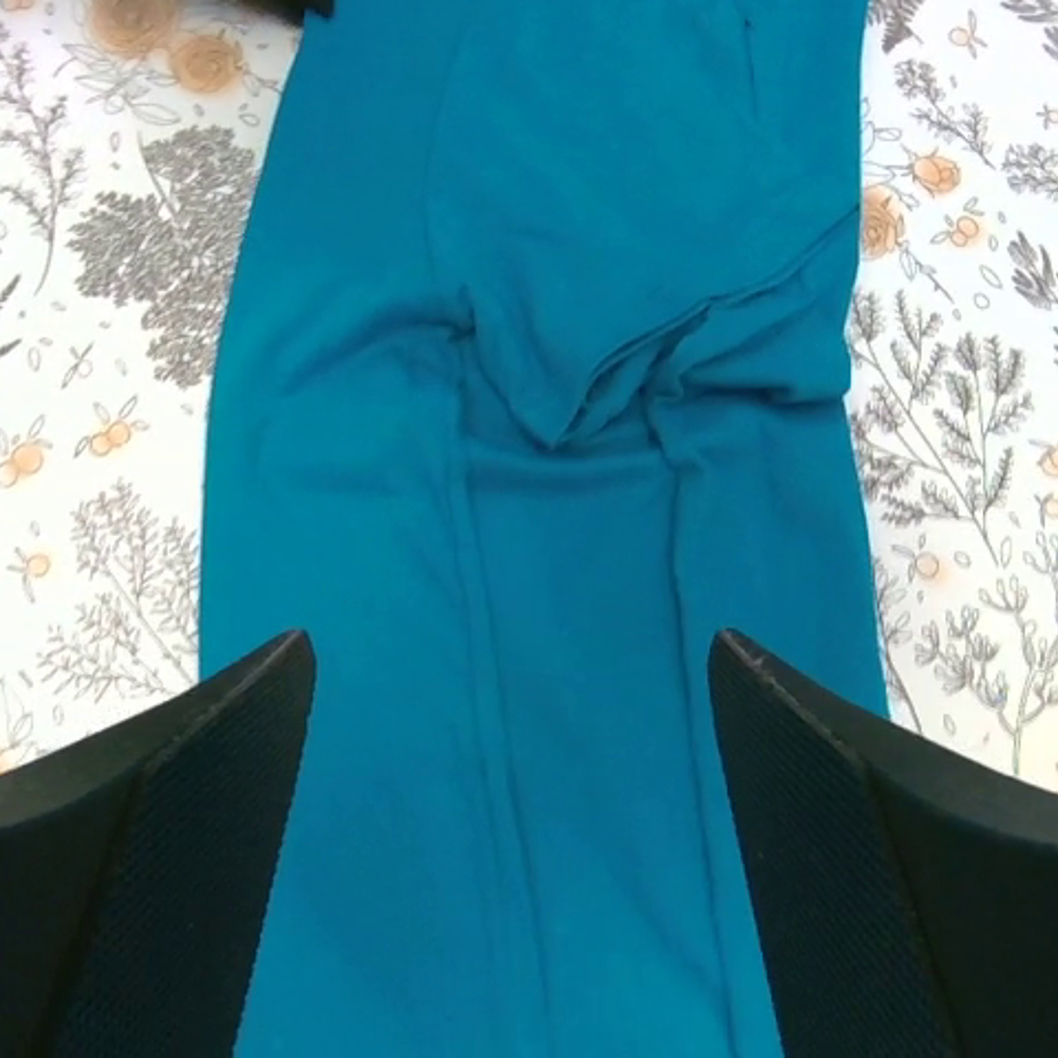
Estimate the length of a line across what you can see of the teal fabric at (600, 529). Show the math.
Physical size ≈ 24.9 cm
Opposite edges: (203, 529), (865, 529)
Apparent size = 865 − 203 = 662 px
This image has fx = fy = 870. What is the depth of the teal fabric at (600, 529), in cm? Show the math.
Depth = focal length × physical size / apparent size = 870 × 24.9 / 662 = 32.7 cm
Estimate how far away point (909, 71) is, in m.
0.360
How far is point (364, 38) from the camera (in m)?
0.357
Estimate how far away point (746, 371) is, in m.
0.326
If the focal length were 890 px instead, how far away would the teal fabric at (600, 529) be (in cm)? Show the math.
Depth = focal length × physical size / apparent size = 890 × 24.9 / 662 = 33.5 cm
